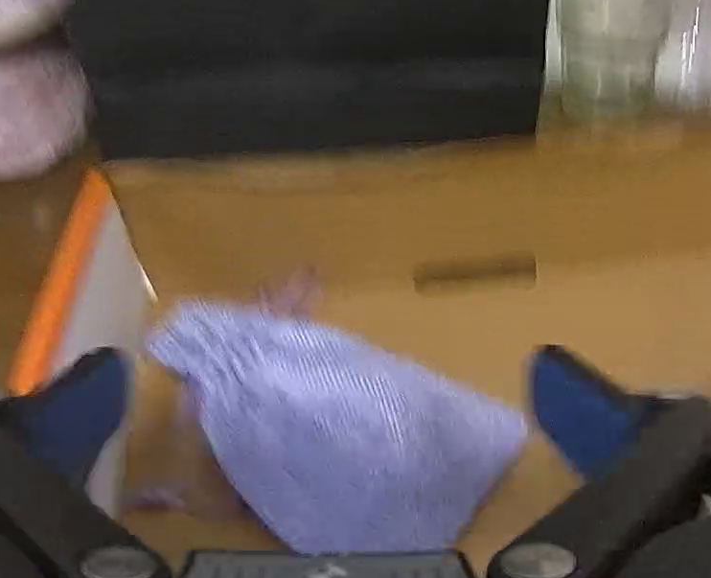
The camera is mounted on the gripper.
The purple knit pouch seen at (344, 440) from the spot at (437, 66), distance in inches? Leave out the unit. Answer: 8.7
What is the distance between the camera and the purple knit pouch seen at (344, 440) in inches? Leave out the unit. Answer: 9.8
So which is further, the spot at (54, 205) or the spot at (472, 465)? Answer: spot at (54, 205)
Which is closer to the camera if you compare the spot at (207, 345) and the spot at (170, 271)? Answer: spot at (207, 345)
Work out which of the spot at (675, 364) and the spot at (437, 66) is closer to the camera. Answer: spot at (675, 364)
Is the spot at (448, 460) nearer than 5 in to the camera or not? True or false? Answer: false
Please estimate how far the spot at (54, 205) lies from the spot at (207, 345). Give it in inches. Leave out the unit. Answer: 7.5
